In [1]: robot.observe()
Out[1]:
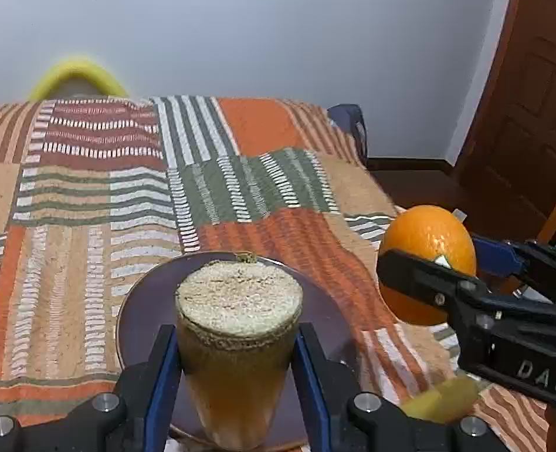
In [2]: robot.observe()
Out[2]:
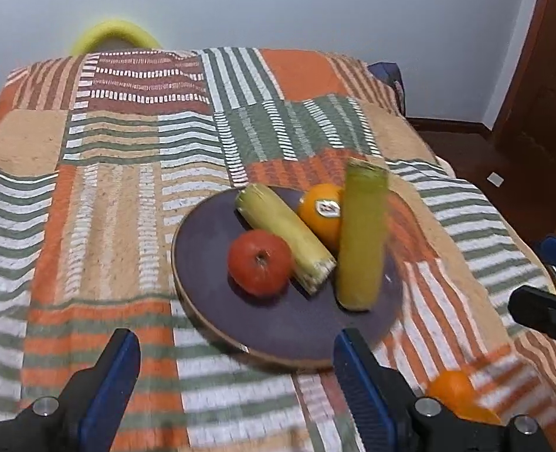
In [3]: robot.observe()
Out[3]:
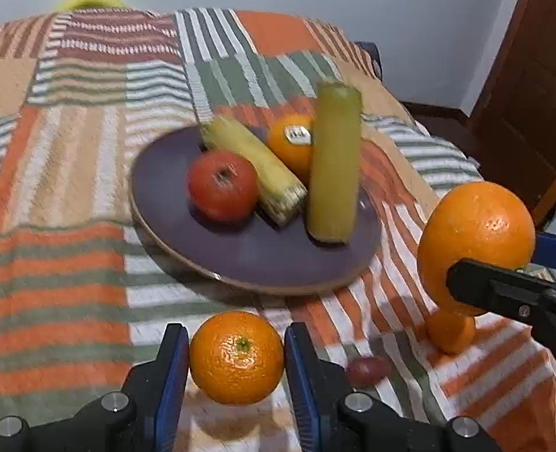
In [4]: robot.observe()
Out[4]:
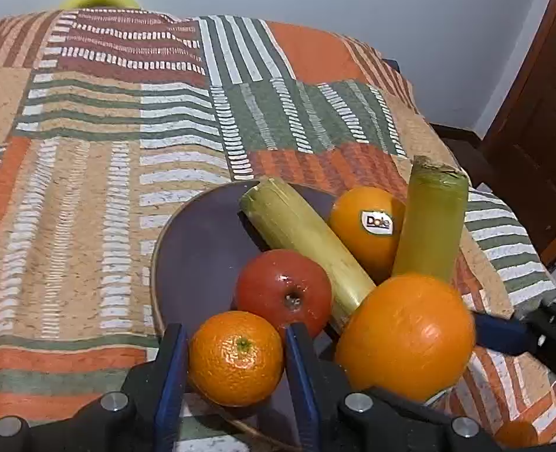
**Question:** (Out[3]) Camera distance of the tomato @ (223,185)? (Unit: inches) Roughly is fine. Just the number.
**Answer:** 9

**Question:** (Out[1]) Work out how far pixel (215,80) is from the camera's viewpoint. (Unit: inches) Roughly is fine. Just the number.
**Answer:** 51

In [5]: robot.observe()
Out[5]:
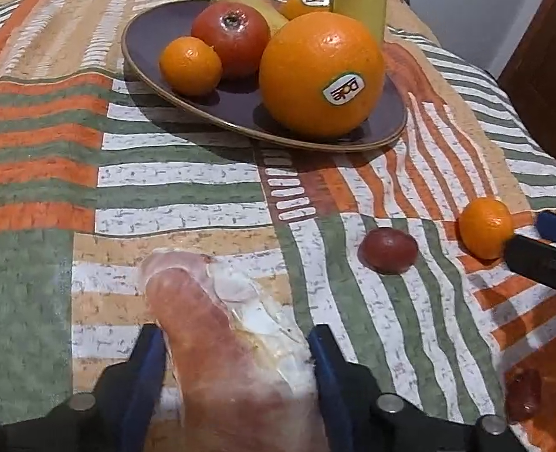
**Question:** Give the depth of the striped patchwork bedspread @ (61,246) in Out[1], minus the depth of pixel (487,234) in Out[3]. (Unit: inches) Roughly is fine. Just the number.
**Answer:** 7

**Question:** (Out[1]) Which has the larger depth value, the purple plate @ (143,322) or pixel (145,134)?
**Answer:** pixel (145,134)

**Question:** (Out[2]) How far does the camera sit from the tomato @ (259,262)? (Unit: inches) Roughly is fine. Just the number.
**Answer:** 10

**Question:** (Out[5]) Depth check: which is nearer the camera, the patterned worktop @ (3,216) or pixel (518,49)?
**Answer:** patterned worktop @ (3,216)

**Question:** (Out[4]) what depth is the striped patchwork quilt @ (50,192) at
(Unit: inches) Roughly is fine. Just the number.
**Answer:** 9

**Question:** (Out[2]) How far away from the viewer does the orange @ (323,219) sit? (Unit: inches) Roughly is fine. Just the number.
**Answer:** 11

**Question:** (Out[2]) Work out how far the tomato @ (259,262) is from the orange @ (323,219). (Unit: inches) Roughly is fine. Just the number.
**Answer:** 3

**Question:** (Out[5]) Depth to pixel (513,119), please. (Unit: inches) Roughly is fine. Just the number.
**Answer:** 13

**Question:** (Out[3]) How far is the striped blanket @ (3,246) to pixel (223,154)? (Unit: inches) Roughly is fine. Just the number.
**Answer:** 6

